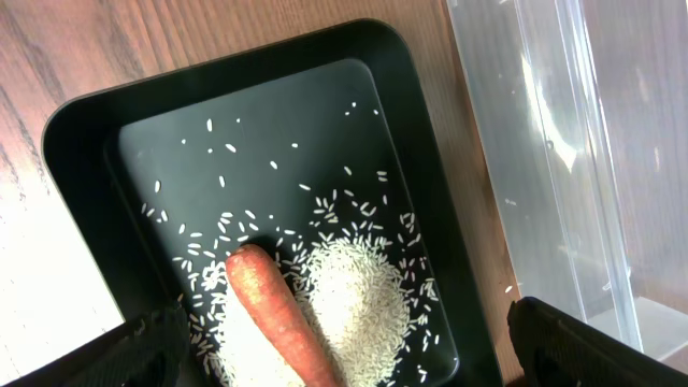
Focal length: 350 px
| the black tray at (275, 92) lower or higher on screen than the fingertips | Higher. |
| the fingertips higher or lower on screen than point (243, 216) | Lower. |
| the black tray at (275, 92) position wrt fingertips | 4.3 centimeters left; 3.4 centimeters up; 14.9 centimeters forward. |
